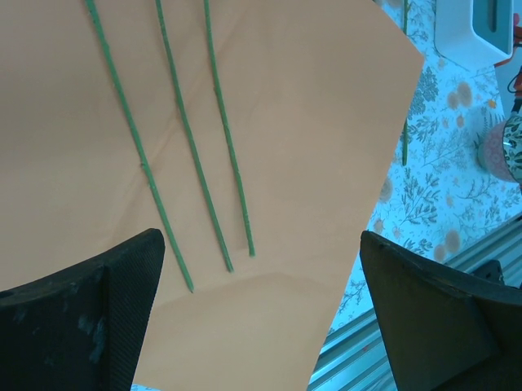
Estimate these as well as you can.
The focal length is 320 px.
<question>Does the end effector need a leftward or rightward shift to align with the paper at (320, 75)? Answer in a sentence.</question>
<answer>The lateral correction needed for the paper at (320, 75) is to the right.</answer>
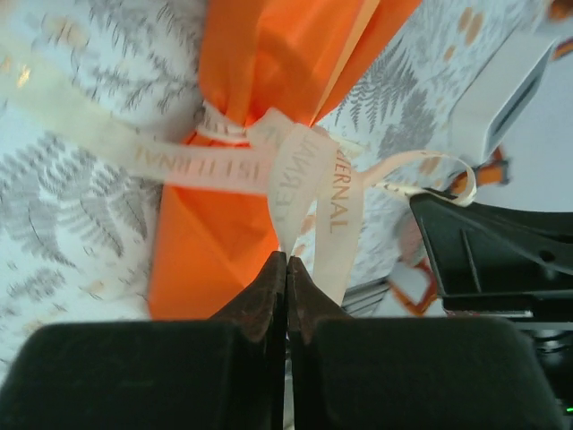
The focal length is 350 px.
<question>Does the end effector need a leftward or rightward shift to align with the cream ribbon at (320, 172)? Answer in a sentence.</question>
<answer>The lateral correction needed for the cream ribbon at (320, 172) is to the right.</answer>
